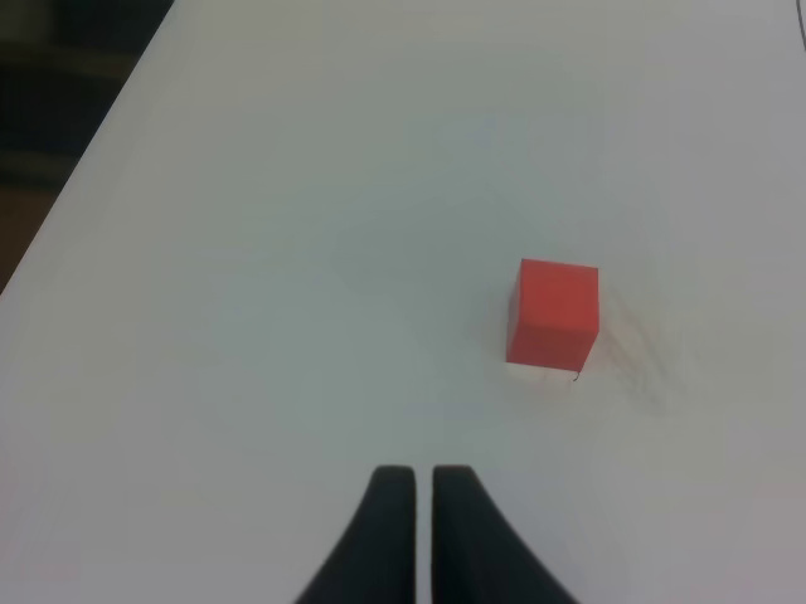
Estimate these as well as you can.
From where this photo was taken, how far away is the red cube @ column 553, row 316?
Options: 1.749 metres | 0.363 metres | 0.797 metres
0.363 metres
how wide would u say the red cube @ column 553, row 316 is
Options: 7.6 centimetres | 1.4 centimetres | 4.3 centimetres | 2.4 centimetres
4.3 centimetres
